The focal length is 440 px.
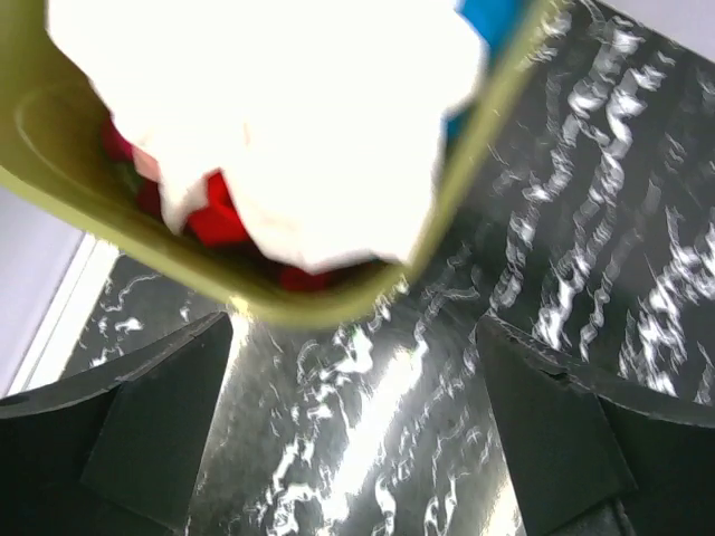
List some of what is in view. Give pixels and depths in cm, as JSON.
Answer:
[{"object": "red t-shirt", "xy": [213, 221], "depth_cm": 29.2}, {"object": "crumpled white t-shirt", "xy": [280, 112], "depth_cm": 24.9}]

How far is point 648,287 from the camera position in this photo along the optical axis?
42.5 centimetres

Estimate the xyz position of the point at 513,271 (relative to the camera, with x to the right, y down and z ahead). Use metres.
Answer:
(0.147, 0.000, 0.416)

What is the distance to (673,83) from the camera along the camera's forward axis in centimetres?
42.9

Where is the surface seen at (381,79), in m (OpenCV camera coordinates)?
(0.013, -0.113, 0.255)

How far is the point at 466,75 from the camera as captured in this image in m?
0.27

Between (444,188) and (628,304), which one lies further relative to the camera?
(628,304)

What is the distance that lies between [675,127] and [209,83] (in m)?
0.44

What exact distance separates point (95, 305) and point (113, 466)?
0.36 metres

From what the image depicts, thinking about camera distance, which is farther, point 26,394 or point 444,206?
point 444,206

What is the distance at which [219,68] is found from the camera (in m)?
0.25

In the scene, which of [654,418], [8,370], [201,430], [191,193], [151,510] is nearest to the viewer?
[654,418]

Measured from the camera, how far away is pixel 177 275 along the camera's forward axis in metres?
0.23

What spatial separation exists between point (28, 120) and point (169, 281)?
172mm

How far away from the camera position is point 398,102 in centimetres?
25.5

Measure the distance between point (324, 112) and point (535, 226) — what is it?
0.26 metres

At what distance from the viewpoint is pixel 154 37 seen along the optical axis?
0.811ft

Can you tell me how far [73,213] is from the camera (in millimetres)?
222
